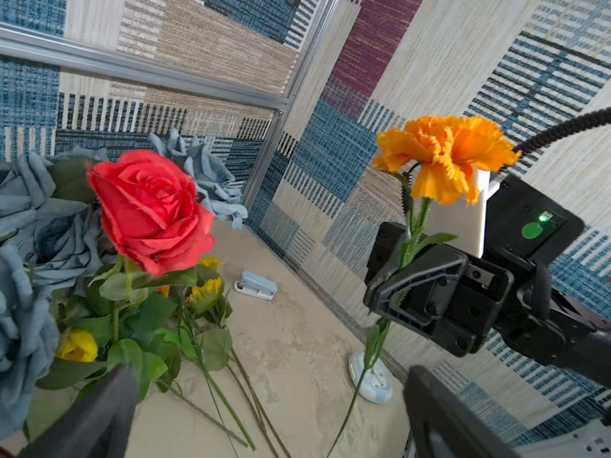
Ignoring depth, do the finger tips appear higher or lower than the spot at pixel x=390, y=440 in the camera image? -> The finger tips are higher in the camera image.
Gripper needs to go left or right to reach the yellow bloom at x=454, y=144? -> The answer is right.
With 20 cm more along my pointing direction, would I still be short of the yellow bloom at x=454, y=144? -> no
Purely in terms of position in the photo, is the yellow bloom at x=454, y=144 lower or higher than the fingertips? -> The yellow bloom at x=454, y=144 is higher in the photo.
